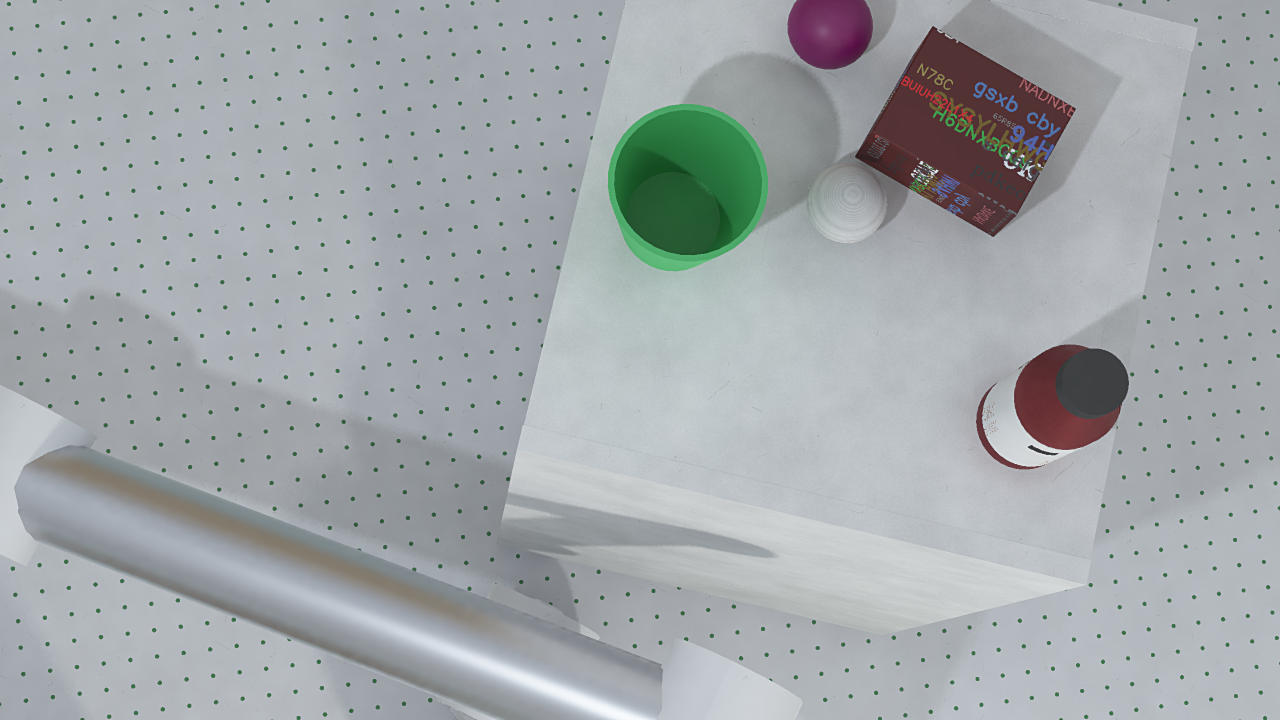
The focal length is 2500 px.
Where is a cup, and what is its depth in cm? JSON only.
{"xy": [686, 186], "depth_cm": 124.8}
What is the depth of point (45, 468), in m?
1.46
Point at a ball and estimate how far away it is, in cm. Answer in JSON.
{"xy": [846, 202], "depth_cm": 121.6}
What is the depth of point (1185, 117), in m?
1.90
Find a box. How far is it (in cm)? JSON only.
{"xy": [965, 132], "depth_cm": 121.1}
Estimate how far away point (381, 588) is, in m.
1.42
